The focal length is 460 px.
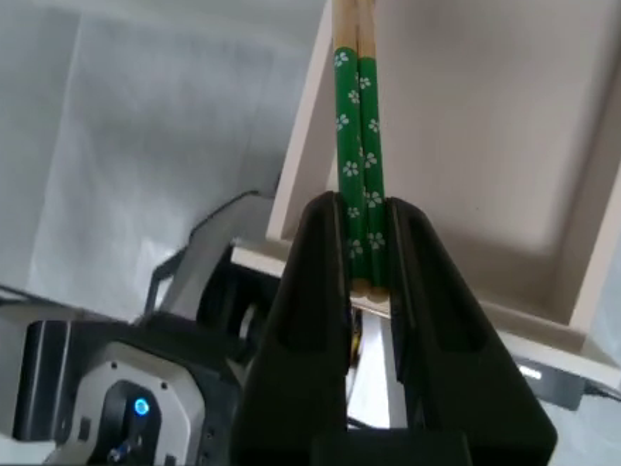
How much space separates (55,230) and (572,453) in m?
1.37

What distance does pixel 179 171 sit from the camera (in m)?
1.15

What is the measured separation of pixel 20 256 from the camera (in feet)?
4.25

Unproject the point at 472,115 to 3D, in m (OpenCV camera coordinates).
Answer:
(0.215, -0.157, 0.602)

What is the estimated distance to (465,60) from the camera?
0.60 metres

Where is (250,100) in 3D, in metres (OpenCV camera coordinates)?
(-0.137, -0.304, 1.062)

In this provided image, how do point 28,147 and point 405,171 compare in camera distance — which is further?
point 28,147

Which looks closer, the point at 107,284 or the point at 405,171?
the point at 405,171

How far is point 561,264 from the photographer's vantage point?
0.55m

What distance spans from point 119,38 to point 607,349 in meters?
1.29

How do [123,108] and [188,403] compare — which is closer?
[188,403]

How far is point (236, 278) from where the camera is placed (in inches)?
33.60

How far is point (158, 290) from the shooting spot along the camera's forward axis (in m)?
0.98

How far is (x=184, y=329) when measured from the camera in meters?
0.54

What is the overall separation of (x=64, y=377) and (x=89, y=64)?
97.4 cm

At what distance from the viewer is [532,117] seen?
1.886ft

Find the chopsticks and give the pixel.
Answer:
(357, 98)

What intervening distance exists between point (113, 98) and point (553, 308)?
1.11m
